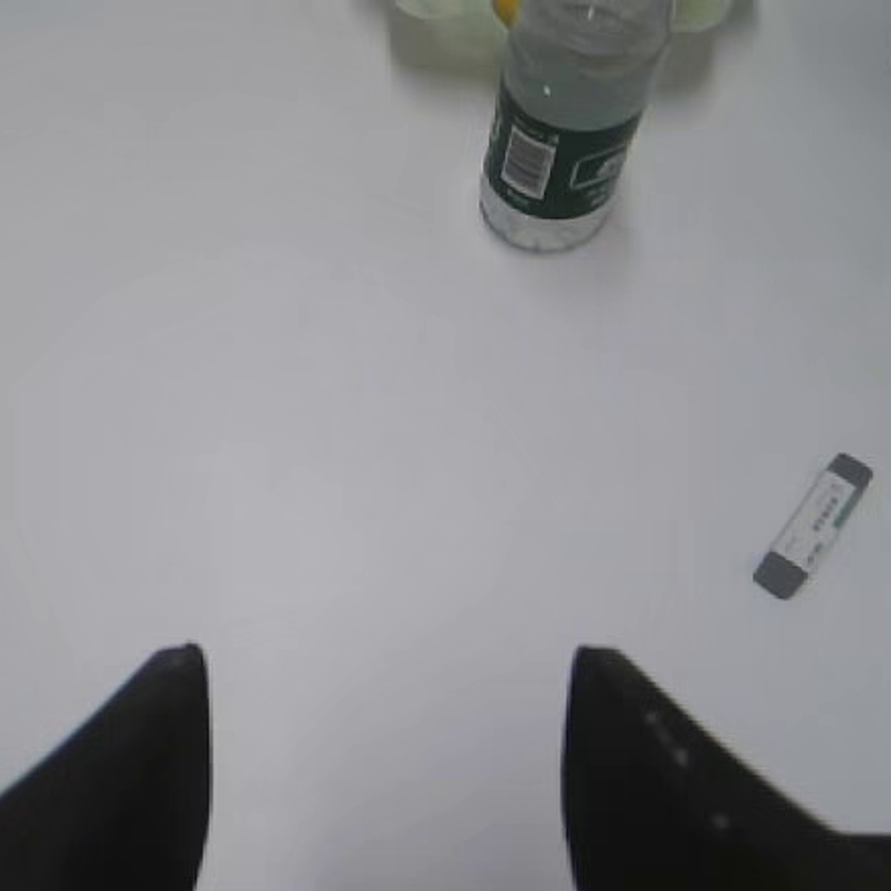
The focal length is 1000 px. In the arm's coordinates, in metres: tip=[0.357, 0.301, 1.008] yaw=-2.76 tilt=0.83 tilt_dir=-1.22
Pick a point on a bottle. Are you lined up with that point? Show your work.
Bottle: at (581, 55)
Going straight down, the gripper lands at: (343, 875)
Gap right in the picture ≈ 0.077 m
Gap up in the picture ≈ 0.263 m
Picture right, in the arm's axes = (cos(yaw), sin(yaw)) = (cos(-2.76), sin(-2.76)) = (-0.928, -0.372)
Picture up, in the arm's axes = (-sin(yaw), cos(yaw)) = (0.372, -0.928)
Move = gap right × picture right + gap up × picture up = 0.077 × (-0.928, -0.372) + 0.263 × (0.372, -0.928) = (0.026, -0.273) m
New position = tip + move = (0.357, 0.301) + (0.026, -0.273) = (0.383, 0.028) m
Distance to move = √(0.026² + (-0.273)²) = 0.274 m
Lined up (within 0.02 m)? 0.274 ≥ 0.02, so no
